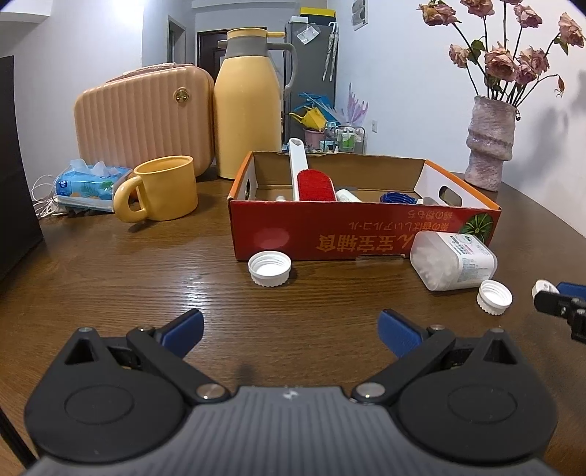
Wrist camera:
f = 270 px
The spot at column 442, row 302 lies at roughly 9.4 in from the camera.
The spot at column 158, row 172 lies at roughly 13.2 in from the camera.
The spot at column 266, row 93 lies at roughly 18.3 in from the camera.
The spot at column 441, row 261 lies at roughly 9.3 in from the camera.
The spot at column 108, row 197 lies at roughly 15.1 in from the camera.
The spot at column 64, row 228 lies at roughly 14.1 in from the camera.
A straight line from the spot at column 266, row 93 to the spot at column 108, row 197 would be 13.5 in long.
